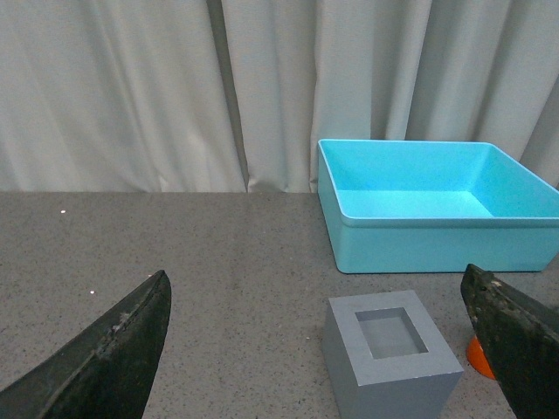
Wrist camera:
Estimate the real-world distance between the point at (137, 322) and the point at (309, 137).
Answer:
57.6cm
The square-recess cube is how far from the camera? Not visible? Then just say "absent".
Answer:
28.2cm
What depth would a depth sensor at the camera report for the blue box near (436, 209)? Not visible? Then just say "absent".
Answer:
62.1cm
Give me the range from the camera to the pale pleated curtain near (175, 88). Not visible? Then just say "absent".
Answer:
55.9cm
